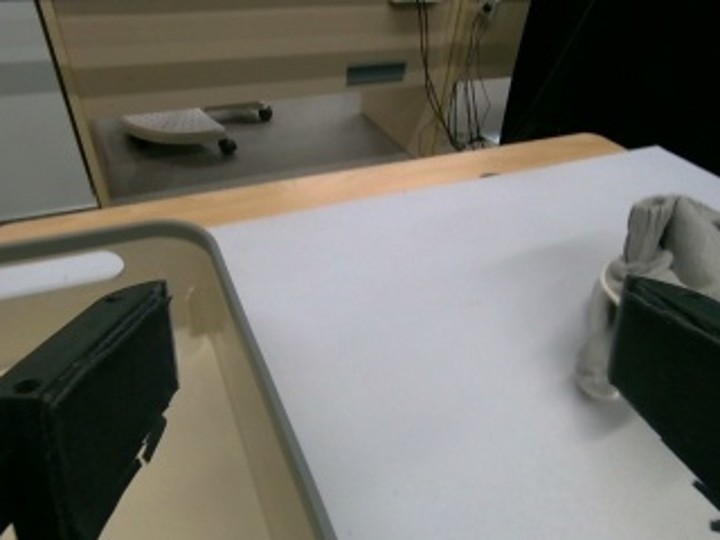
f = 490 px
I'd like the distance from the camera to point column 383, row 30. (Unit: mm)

1508 millimeters

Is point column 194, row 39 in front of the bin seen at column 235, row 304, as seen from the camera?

No

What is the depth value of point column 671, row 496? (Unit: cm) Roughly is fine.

28 centimeters

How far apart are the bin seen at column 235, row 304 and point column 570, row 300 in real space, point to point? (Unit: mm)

290 millimeters

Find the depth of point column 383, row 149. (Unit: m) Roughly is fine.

1.99 meters

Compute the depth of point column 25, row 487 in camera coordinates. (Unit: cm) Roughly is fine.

6 centimeters

